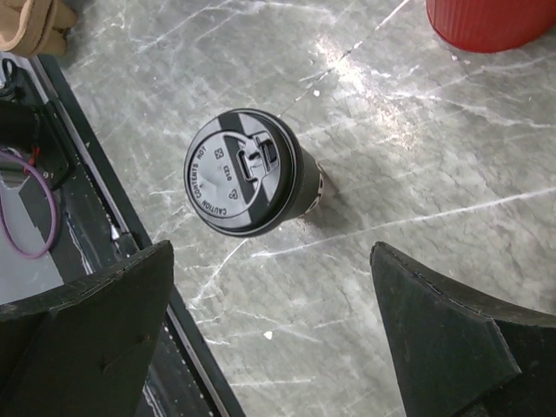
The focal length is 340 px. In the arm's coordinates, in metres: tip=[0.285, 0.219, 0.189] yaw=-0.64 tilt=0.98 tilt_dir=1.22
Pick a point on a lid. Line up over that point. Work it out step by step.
Lid: at (240, 164)
Going straight down, the gripper lands at: (356, 235)
Error right in the picture ≈ -0.053 m
Error up in the picture ≈ 0.051 m
Picture right, in the arm's axes = (cos(yaw), sin(yaw)) = (cos(-0.64), sin(-0.64)) = (0.802, -0.597)
Picture up, in the arm's axes = (-sin(yaw), cos(yaw)) = (0.597, 0.802)
Move = error right × picture right + error up × picture up = -0.053 × (0.802, -0.597) + 0.051 × (0.597, 0.802) = (-0.012, 0.073) m
New position = tip + move = (0.285, 0.219) + (-0.012, 0.073) = (0.273, 0.292) m
Distance to move = √((-0.012)² + 0.073²) = 0.074 m
Lined up to begin with (within 0.02 m)? 0.074 ≥ 0.02, so no
